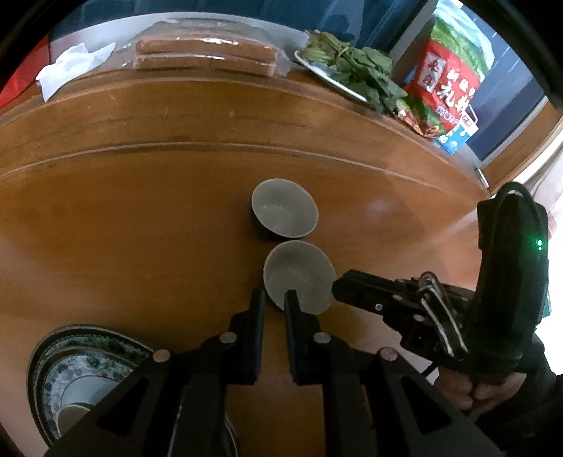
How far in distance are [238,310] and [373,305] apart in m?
0.099

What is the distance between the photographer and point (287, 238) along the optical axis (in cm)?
16.9

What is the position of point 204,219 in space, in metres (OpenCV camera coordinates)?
(-0.060, -0.018, 0.184)

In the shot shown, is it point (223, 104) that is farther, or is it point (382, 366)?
point (223, 104)

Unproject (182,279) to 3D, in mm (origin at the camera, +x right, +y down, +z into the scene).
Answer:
(-70, 30, 155)

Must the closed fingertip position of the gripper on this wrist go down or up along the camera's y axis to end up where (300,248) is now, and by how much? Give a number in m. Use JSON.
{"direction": "up", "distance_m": 0.029}

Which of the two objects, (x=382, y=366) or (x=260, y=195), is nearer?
(x=382, y=366)

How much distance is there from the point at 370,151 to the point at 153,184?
28.8 cm

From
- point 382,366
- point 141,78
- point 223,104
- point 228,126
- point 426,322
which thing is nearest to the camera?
point 382,366

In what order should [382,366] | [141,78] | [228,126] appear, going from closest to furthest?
[382,366] < [141,78] < [228,126]

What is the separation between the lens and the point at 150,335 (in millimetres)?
128

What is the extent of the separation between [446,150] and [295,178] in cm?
39.8

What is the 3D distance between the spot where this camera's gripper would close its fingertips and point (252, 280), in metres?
0.047

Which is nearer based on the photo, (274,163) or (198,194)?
(198,194)

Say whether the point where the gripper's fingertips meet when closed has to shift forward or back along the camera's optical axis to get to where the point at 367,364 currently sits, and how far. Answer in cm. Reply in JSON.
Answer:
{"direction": "back", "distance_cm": 6.7}

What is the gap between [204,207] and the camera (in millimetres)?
189

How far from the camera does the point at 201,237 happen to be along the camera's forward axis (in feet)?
0.576

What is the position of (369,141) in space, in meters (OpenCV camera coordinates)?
(0.135, -0.138, 0.259)

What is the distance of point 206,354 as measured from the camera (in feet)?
0.219

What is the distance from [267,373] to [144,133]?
0.253 metres

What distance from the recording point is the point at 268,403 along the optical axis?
13.2 cm

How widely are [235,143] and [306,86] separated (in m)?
0.103

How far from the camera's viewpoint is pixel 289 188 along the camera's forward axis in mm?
190

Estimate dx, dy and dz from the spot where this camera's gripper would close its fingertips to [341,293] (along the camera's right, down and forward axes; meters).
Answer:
(0.048, 0.003, 0.013)

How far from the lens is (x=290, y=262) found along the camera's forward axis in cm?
16.9

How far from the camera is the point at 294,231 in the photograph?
0.177 m

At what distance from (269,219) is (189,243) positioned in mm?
70
